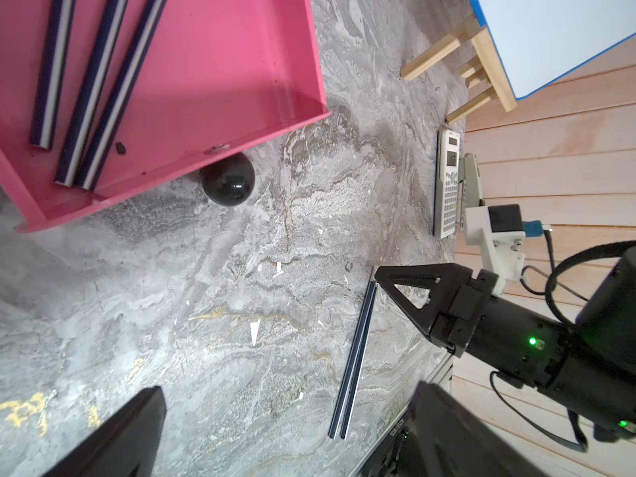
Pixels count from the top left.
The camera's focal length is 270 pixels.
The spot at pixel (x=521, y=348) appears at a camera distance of 232 millimetres.
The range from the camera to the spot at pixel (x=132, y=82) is 115 millimetres.
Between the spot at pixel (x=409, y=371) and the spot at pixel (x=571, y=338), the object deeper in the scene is the spot at pixel (x=409, y=371).
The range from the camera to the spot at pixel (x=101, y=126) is 108 millimetres.
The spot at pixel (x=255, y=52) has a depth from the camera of 168 millimetres.
